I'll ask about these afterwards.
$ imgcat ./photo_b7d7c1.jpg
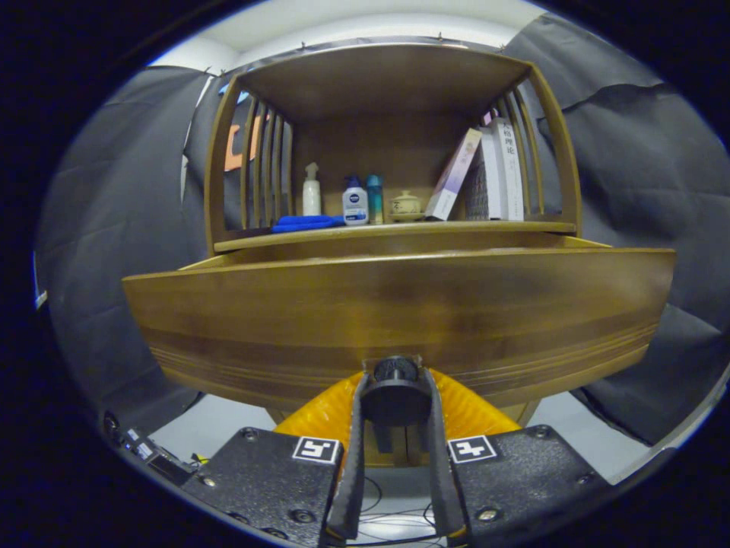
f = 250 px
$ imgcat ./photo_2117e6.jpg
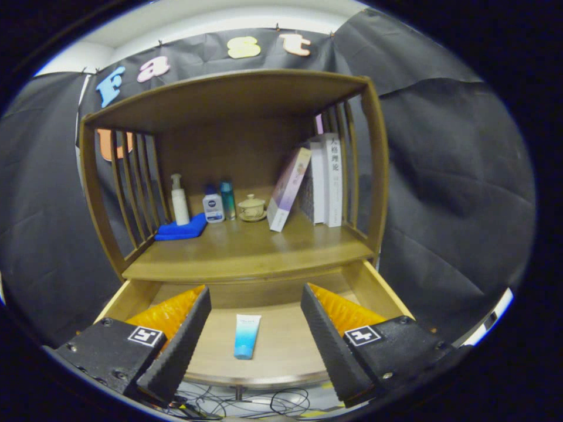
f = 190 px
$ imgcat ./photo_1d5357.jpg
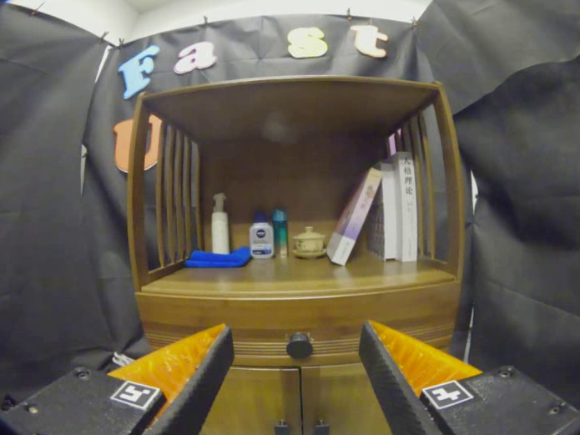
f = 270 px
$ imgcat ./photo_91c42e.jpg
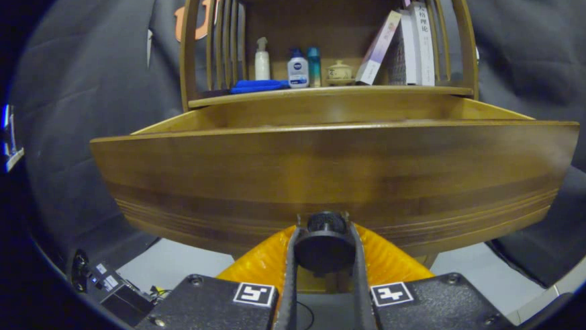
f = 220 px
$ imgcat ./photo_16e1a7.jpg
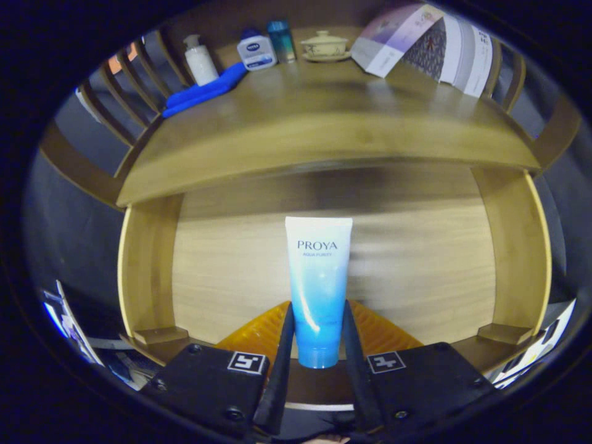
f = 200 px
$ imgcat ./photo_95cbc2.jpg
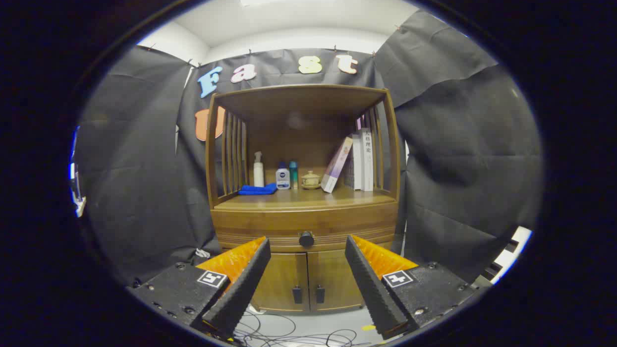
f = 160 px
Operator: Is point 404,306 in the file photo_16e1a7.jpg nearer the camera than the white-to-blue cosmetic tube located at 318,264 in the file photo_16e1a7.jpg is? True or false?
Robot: False.
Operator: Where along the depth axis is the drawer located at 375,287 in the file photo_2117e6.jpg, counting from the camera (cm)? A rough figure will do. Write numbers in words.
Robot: Twenty-eight centimetres.
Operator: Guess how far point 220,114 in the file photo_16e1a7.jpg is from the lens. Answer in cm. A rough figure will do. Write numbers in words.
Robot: Twenty centimetres.
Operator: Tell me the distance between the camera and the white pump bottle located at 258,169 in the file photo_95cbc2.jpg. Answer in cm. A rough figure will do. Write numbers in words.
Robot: Sixty-eight centimetres.
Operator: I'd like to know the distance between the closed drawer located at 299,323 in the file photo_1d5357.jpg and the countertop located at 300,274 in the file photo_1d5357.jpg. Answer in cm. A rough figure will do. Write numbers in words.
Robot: Fourteen centimetres.
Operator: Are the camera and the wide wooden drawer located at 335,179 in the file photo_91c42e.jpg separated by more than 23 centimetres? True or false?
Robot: False.
